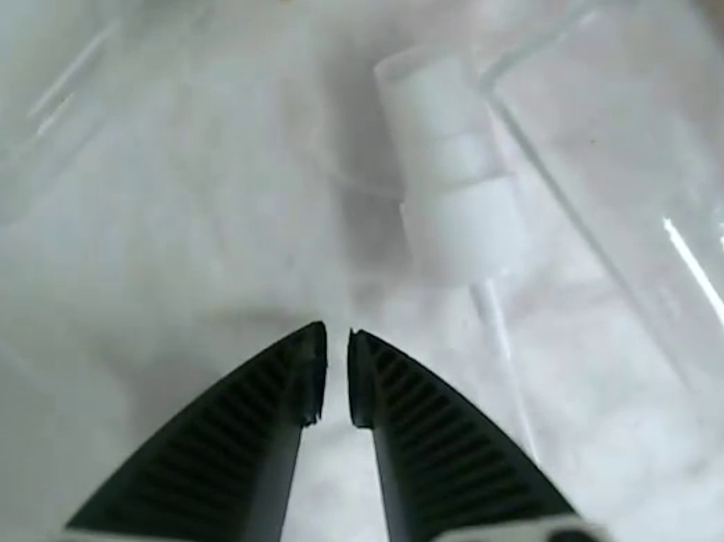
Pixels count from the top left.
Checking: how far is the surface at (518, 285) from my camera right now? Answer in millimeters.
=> 136mm
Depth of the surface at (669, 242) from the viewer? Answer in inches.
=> 5.4in
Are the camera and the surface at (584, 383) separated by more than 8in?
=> no
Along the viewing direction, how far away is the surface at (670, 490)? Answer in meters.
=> 0.143m
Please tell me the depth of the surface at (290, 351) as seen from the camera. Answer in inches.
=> 4.8in
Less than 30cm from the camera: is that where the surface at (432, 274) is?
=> yes
